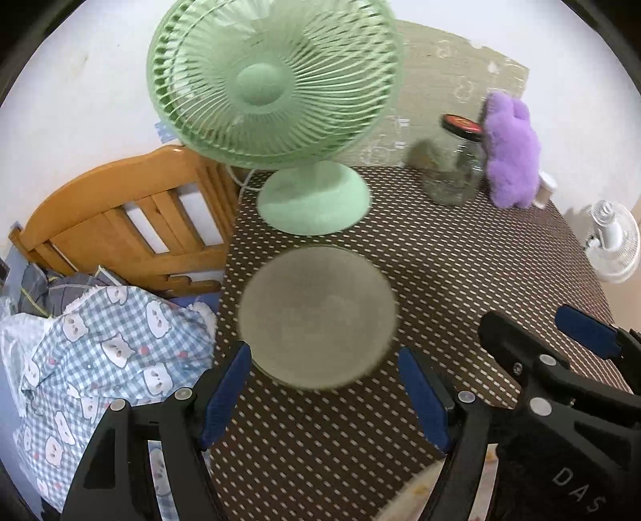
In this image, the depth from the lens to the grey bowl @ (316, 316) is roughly eighteen centimetres.
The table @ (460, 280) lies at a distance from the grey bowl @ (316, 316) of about nineteen centimetres.
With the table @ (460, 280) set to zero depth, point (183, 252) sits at twenty-six centimetres.
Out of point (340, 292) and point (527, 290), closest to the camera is point (340, 292).
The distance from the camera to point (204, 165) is thirty-five centimetres.
